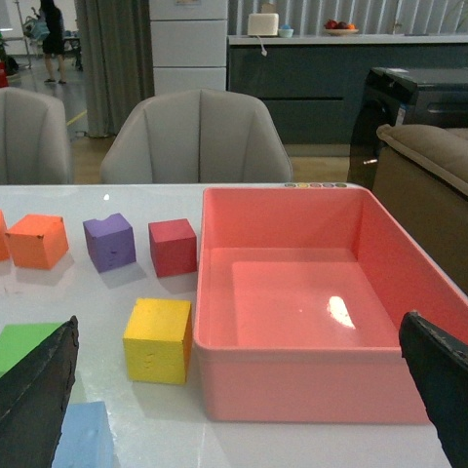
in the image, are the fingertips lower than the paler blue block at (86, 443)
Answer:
no
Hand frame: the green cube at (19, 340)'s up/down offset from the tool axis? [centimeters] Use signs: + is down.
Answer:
19.9
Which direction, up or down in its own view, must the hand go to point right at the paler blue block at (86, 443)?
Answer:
down
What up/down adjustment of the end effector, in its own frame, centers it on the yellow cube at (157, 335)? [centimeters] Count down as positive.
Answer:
19.9
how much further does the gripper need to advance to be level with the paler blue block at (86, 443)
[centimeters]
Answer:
9.3
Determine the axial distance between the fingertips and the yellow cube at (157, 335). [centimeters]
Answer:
20.2
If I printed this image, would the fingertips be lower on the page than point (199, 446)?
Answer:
no
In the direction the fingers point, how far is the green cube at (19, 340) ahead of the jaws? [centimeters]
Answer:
19.4
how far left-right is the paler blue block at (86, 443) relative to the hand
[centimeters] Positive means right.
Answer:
-8.6
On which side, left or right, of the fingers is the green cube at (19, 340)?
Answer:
left
